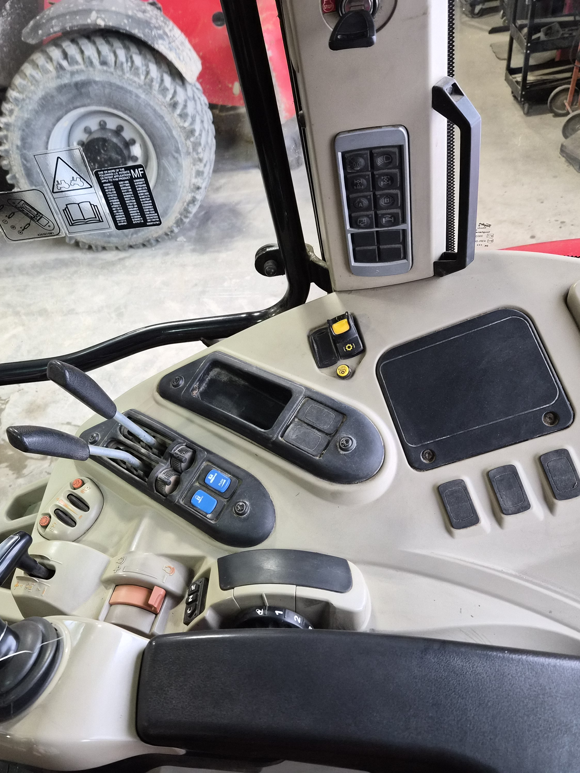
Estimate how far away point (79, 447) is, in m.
0.65
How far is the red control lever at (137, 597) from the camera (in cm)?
58.5
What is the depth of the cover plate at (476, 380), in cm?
65.0
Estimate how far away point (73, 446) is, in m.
0.65
